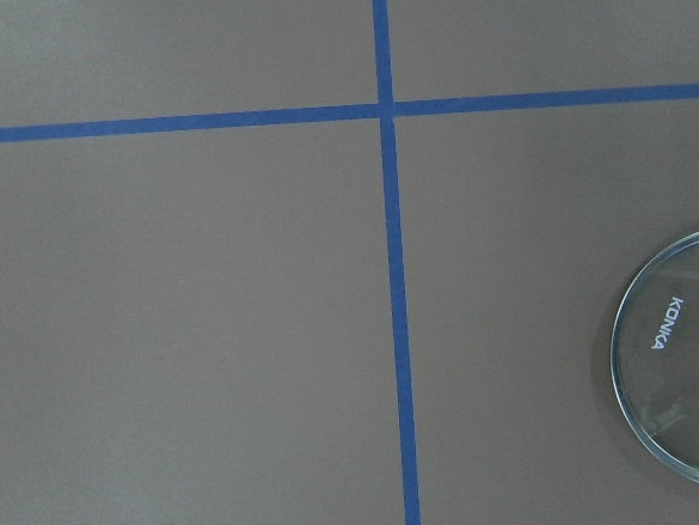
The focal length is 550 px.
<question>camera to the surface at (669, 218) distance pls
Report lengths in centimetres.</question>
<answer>The surface at (669, 218) sits about 37.5 cm away.</answer>
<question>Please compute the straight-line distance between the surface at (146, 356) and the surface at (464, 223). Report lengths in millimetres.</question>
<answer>Just about 235 mm.</answer>
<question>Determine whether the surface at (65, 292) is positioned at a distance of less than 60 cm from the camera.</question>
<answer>Yes.</answer>
